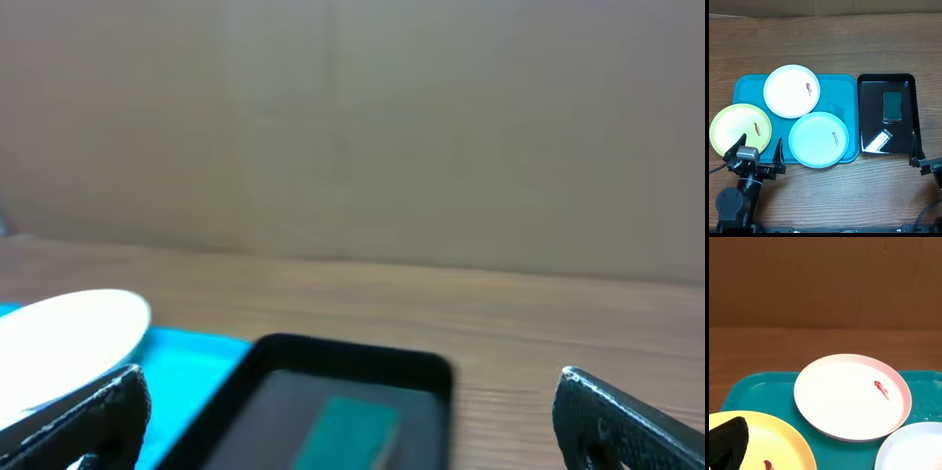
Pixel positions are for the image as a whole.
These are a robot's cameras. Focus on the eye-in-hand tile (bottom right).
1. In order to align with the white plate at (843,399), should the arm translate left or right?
left
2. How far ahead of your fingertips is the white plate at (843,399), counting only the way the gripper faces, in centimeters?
~20.6 centimeters
